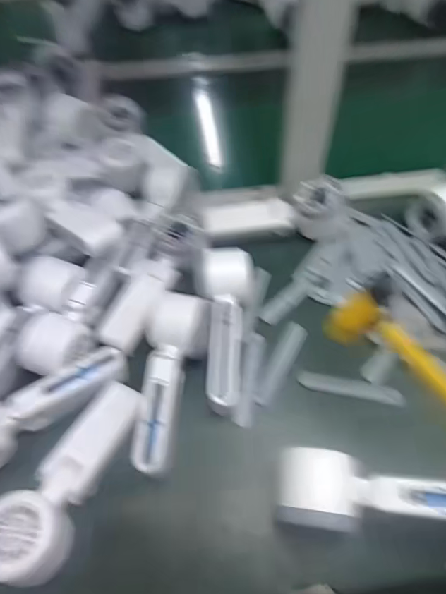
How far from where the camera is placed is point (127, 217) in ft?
1.534

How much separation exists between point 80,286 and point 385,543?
0.362 meters

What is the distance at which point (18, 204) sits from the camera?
438 mm

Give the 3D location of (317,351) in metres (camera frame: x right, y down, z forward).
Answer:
(0.095, 0.055, 0.425)

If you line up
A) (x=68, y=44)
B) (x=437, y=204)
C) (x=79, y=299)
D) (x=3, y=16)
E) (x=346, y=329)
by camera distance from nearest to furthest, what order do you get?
(x=346, y=329), (x=79, y=299), (x=437, y=204), (x=68, y=44), (x=3, y=16)

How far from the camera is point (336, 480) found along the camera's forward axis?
1.046 ft

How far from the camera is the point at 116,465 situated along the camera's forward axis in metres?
0.353

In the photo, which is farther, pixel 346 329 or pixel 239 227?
pixel 239 227

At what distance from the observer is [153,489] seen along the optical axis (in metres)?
0.353

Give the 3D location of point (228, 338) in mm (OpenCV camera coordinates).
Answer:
(6, 39, 397)

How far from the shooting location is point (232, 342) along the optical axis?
396 mm

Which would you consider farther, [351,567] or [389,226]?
[389,226]

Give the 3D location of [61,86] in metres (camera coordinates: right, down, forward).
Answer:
(-0.234, -0.306, 0.618)

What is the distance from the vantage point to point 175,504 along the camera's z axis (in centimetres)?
35.6

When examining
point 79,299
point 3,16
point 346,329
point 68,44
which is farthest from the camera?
point 3,16

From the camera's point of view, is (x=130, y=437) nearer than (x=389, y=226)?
Yes

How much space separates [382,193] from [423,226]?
0.204 ft

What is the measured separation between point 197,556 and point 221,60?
0.918 m

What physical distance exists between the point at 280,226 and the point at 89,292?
0.737 ft

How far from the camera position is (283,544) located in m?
0.358

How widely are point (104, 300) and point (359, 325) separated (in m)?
0.253

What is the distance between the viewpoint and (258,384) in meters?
0.412

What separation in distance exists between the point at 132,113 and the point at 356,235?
35.3 cm
